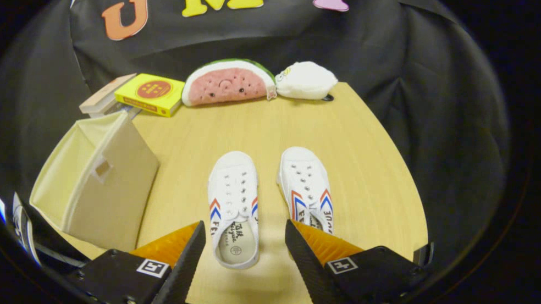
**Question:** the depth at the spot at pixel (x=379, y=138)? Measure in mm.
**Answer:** The range from the camera to the spot at pixel (x=379, y=138) is 408 mm.

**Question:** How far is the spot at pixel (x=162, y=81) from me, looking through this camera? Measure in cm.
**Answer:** From the lens, the spot at pixel (x=162, y=81) is about 52.5 cm away.

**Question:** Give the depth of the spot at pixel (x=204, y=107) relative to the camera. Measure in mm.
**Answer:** Measured from the camera, the spot at pixel (x=204, y=107) is 519 mm away.

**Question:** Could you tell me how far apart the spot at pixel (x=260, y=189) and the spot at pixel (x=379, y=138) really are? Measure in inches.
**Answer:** The straight-line distance between the spot at pixel (x=260, y=189) and the spot at pixel (x=379, y=138) is 13.6 in.

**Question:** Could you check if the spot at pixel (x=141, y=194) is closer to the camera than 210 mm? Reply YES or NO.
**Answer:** NO

